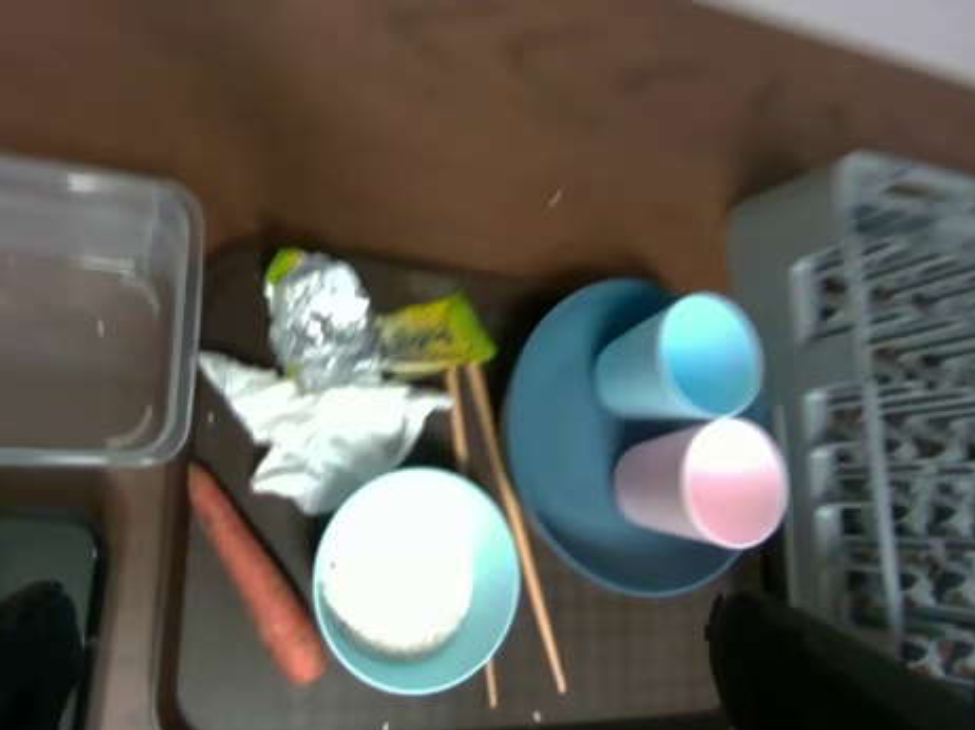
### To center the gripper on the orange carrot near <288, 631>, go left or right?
left

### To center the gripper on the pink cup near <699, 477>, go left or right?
right

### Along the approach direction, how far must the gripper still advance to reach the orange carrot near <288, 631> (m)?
0.197 metres

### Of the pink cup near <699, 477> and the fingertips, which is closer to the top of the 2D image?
the pink cup near <699, 477>

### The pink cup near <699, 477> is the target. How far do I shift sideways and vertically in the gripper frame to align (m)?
right: 0.182 metres, down: 0.159 metres

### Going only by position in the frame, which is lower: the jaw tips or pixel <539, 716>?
pixel <539, 716>

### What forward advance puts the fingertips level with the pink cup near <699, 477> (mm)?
271 millimetres

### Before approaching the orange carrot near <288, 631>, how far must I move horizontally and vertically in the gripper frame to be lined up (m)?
left: 0.056 metres, down: 0.207 metres

